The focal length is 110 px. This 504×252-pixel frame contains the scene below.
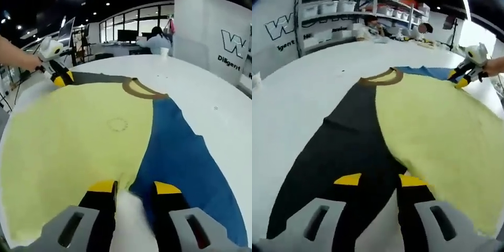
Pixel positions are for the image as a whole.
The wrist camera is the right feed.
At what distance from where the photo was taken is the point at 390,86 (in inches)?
9.66

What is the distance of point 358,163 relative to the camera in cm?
13.2

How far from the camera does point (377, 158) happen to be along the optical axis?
0.14 m

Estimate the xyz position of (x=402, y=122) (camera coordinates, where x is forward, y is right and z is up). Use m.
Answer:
(0.177, 0.039, 0.006)

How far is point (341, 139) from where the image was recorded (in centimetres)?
15.3

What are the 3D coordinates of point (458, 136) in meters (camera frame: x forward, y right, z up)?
(0.162, 0.146, -0.020)

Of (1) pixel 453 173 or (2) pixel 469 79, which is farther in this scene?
(2) pixel 469 79

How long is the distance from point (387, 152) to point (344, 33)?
7.679ft

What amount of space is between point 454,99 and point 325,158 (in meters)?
0.31

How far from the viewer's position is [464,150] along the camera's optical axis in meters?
0.14

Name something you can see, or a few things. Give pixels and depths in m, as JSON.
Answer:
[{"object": "brown collar", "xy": [383, 78], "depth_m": 0.267}, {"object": "white table", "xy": [288, 105], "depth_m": 0.204}, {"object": "garment", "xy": [439, 131], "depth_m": 0.168}]

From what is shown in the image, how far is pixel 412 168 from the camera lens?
12.6 centimetres

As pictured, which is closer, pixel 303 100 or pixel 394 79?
pixel 303 100

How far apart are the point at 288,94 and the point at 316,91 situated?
0.11 meters

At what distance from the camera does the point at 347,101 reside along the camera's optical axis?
206 millimetres

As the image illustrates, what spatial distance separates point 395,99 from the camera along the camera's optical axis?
21.5 centimetres

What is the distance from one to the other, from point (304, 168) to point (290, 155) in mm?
40

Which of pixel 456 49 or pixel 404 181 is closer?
pixel 404 181
